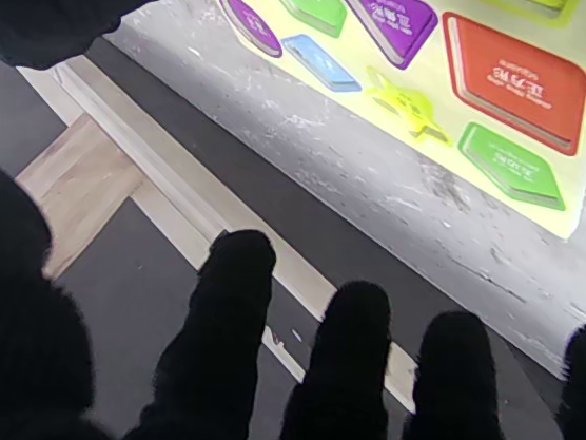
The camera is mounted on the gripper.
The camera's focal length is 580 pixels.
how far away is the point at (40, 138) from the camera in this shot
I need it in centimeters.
85.9 centimeters
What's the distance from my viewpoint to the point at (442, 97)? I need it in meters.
0.227 meters
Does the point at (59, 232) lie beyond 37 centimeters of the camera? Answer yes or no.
yes
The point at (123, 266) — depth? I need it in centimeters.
72.7 centimeters
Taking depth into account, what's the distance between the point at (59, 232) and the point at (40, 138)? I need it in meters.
0.176 meters
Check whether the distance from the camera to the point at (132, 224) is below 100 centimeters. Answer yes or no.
yes
